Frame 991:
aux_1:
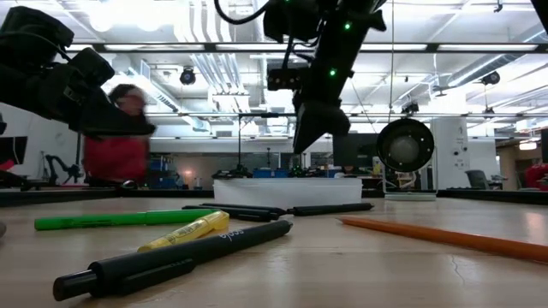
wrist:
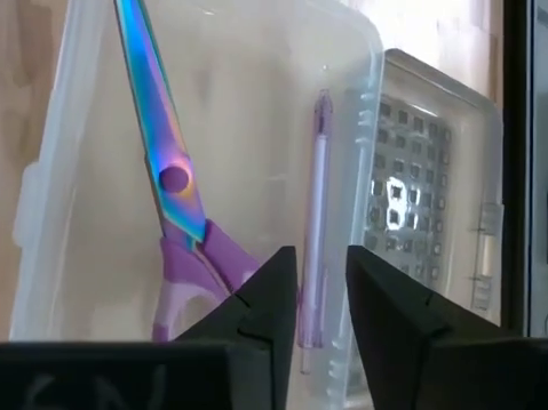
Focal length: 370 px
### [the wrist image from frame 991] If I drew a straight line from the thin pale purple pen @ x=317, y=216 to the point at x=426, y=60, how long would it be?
16.1 cm.

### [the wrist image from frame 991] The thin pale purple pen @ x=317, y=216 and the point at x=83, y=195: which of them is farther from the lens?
The thin pale purple pen @ x=317, y=216.

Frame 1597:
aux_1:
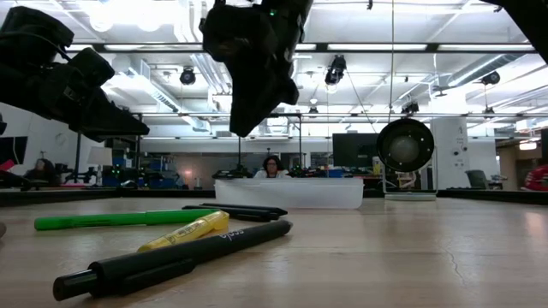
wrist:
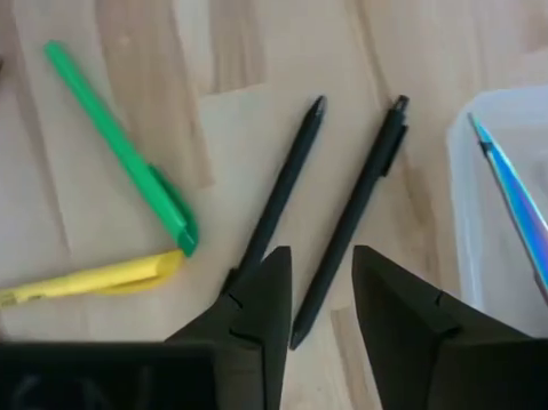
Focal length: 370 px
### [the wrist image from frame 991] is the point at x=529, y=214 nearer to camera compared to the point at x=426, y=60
No.

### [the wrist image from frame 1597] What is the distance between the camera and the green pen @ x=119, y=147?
19.7 cm.

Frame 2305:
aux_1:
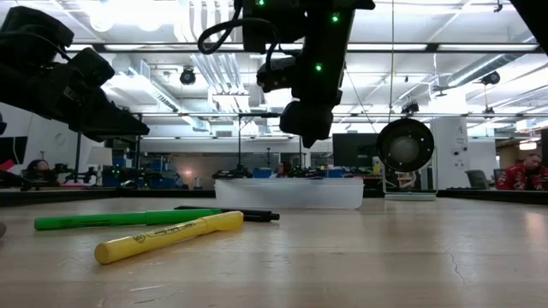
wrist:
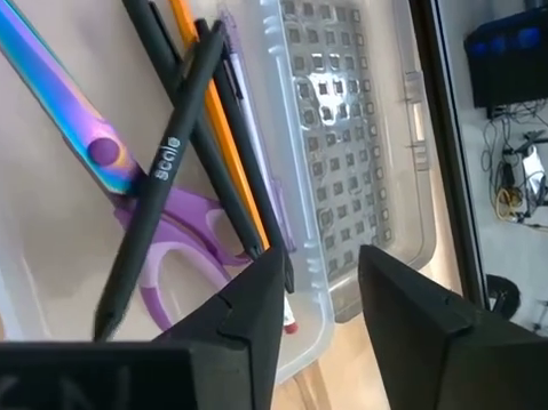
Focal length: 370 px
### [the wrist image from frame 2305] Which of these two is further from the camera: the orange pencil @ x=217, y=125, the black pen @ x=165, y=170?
The orange pencil.

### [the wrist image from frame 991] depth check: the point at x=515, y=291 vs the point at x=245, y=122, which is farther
The point at x=515, y=291.

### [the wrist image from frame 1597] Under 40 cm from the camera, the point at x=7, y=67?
Yes.

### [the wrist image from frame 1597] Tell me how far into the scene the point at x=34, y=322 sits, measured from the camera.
21.1 cm.

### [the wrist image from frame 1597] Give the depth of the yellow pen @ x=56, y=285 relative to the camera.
20.1 cm.

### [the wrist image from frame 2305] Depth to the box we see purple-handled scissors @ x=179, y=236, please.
16.2 cm.

